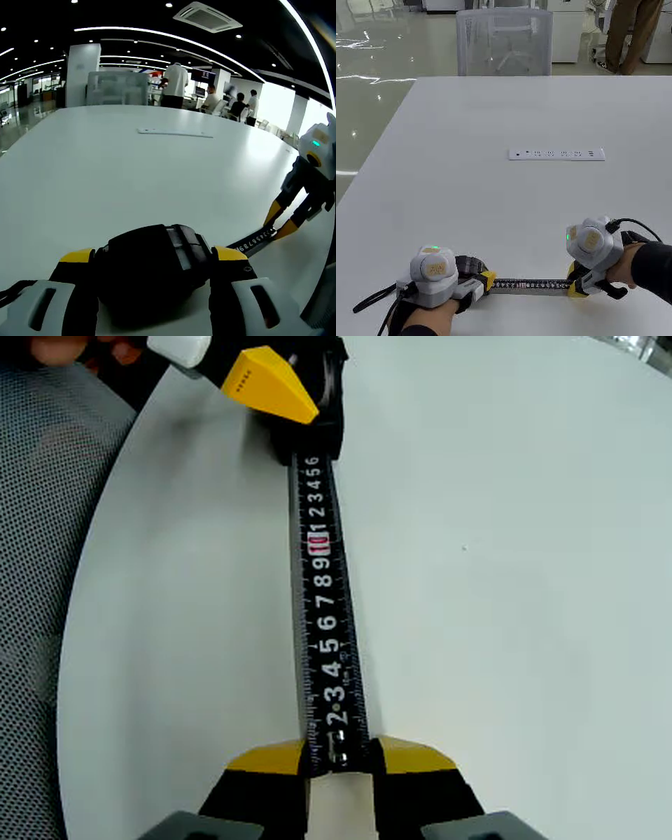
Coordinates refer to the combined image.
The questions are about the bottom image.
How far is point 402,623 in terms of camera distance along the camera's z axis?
0.15 m

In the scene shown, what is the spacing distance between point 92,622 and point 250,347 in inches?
6.96

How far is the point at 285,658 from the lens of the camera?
14.4 cm

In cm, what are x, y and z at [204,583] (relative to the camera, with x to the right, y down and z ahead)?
(-6.9, -0.3, 16.3)

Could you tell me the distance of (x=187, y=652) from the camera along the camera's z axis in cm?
14.7

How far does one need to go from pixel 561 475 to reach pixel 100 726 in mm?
333

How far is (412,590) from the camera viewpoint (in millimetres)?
155

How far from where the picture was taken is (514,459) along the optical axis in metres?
0.19

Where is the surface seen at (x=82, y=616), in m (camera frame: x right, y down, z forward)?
(-0.157, 0.018, 0.158)

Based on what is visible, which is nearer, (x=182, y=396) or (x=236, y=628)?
(x=236, y=628)

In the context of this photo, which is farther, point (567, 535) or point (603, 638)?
point (567, 535)

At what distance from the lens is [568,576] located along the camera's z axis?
154mm

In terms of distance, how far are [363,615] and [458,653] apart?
48 mm

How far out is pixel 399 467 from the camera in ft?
0.62

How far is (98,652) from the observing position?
5.83 inches

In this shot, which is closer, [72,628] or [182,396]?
[72,628]

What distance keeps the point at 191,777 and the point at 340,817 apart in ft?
0.23
